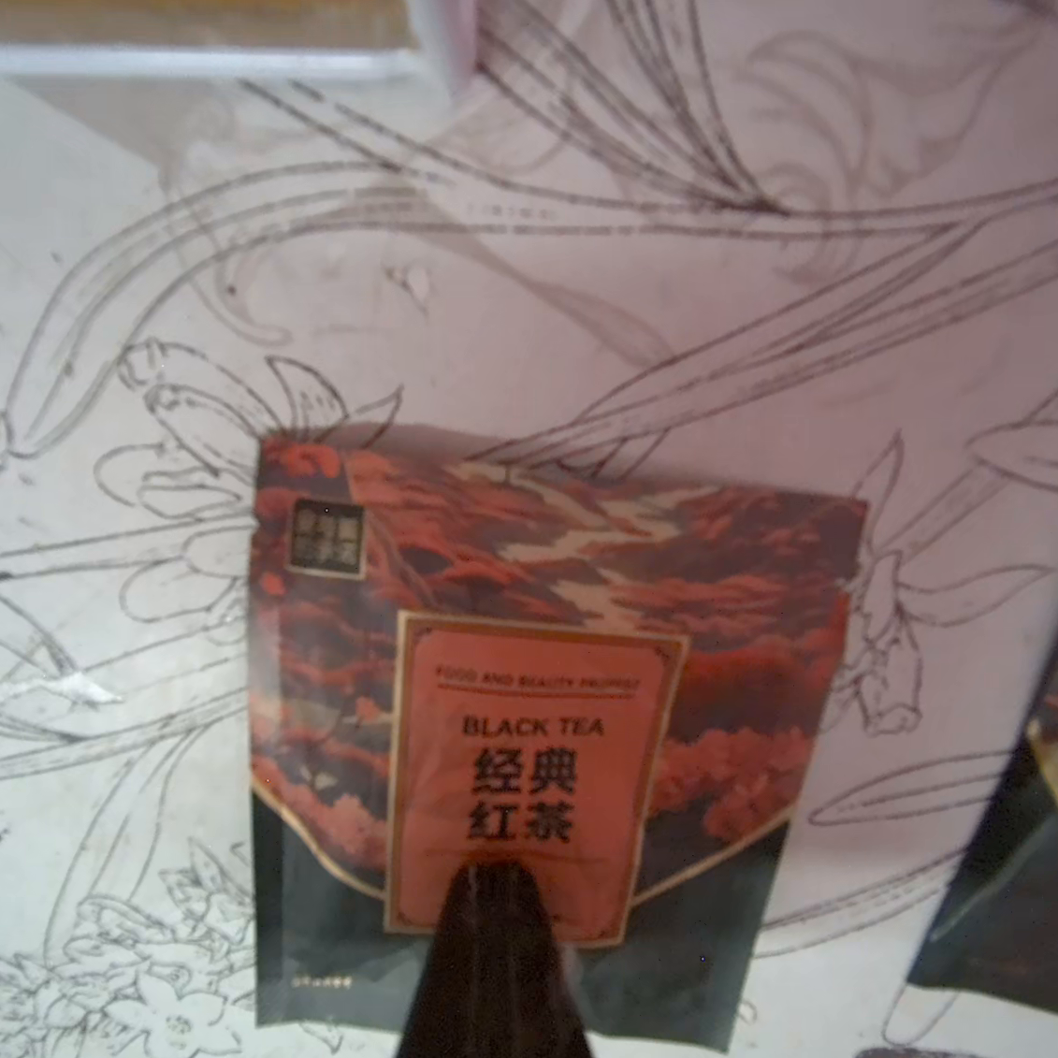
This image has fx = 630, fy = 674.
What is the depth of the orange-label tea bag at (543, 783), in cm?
9.1
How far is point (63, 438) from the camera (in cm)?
8.2
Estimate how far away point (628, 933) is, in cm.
9.8
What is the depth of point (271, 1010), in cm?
10.7
